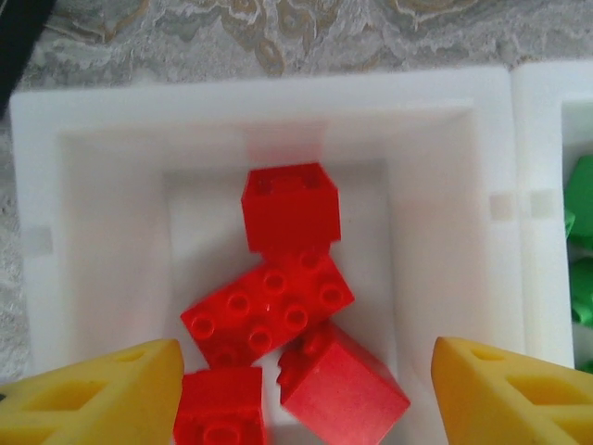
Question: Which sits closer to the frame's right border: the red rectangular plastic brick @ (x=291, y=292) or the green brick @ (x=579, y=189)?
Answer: The green brick

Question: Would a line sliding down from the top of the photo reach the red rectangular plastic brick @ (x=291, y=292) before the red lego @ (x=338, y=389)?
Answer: Yes

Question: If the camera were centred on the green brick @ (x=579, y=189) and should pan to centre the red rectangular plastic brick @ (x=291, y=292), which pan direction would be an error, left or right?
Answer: Right

